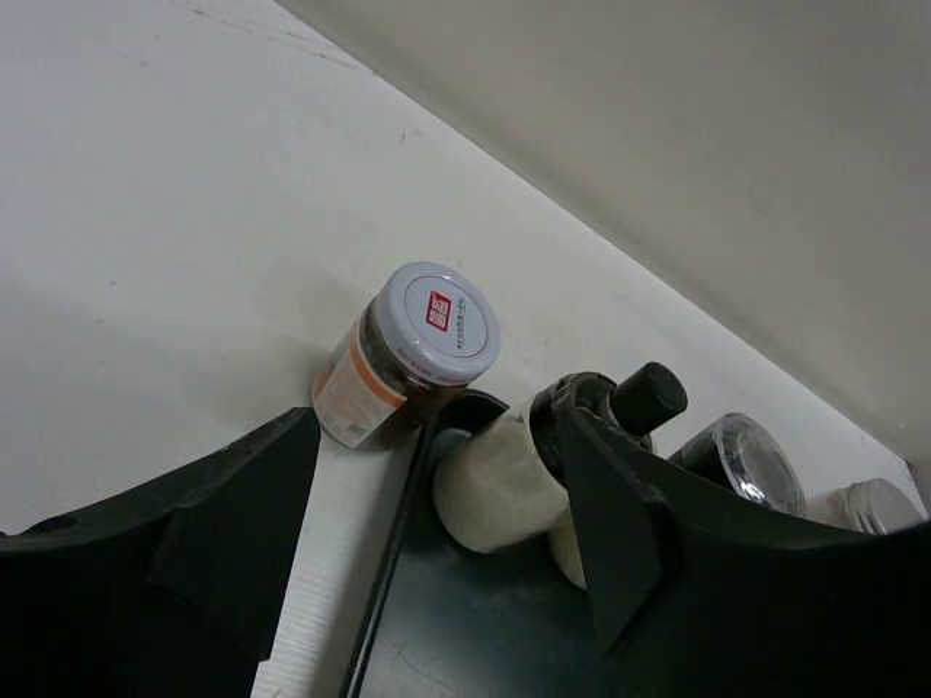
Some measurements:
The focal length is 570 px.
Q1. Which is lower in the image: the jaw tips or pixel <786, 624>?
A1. Pixel <786, 624>.

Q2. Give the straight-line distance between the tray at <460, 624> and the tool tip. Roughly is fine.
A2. 18 centimetres.

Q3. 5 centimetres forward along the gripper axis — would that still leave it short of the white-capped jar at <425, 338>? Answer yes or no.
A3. Yes.

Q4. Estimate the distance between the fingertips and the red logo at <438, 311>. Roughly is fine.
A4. 11 centimetres.

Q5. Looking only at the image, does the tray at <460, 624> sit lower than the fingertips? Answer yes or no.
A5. Yes.

